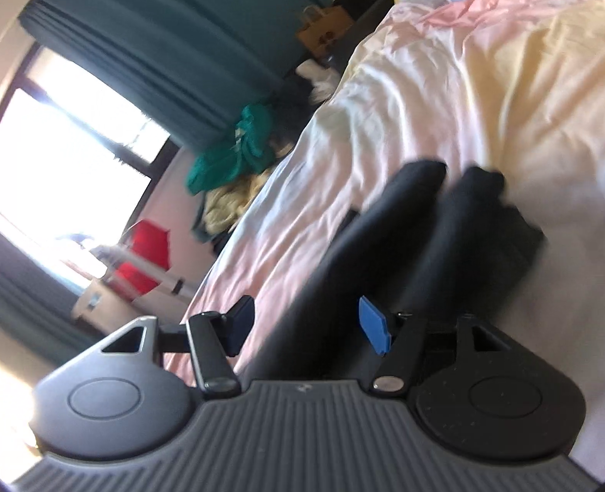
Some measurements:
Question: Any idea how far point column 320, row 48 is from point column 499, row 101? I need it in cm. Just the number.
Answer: 130

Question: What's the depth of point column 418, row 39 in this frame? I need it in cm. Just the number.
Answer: 36

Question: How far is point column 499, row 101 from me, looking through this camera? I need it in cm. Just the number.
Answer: 20

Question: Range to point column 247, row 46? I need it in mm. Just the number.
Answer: 1231

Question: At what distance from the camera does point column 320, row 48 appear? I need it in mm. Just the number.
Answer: 1182

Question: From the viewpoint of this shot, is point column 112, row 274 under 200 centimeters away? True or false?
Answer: True

